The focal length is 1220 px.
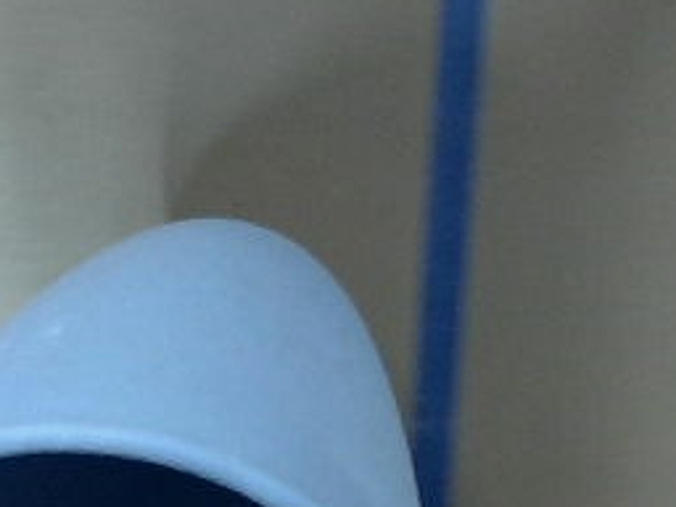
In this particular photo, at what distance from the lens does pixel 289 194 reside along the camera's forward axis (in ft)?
0.87

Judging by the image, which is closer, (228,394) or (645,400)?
(228,394)

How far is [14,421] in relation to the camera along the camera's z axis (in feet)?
0.45

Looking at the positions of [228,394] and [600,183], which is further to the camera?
[600,183]

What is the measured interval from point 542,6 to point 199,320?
0.12m

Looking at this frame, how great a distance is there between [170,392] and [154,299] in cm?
3.4

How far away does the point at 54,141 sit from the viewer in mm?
263

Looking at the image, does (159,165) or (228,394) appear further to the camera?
(159,165)

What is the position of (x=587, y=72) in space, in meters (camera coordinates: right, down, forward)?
(0.053, -0.038, 0.256)

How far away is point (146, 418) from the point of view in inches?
5.40

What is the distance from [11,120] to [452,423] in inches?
4.65

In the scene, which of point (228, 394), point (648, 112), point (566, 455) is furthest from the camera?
point (566, 455)

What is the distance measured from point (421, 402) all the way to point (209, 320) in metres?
0.11

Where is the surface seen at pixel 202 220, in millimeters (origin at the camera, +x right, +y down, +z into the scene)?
(-30, -7, 266)

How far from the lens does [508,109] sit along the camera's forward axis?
0.26 metres

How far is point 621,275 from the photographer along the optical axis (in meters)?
0.27

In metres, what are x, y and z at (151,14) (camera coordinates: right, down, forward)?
(-0.039, -0.050, 0.255)

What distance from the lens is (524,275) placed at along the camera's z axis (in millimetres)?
268

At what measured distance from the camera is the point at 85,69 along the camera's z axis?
0.849 feet

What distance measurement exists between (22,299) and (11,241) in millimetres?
13

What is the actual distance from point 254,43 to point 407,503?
121 mm

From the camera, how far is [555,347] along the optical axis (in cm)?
27.2

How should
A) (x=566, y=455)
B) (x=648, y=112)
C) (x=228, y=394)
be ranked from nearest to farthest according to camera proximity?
1. (x=228, y=394)
2. (x=648, y=112)
3. (x=566, y=455)
